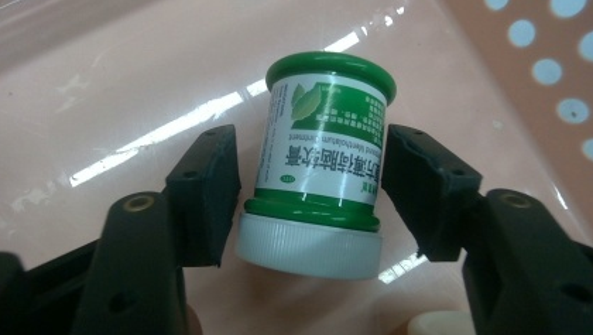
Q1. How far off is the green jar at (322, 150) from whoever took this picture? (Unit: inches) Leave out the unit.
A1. 3.0

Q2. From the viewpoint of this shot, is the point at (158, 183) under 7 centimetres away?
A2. No.

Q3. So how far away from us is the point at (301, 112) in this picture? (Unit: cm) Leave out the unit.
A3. 7.9

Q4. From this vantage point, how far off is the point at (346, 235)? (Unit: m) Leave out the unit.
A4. 0.072

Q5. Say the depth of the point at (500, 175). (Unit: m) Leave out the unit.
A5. 0.117

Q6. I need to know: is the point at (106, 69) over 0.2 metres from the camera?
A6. No.

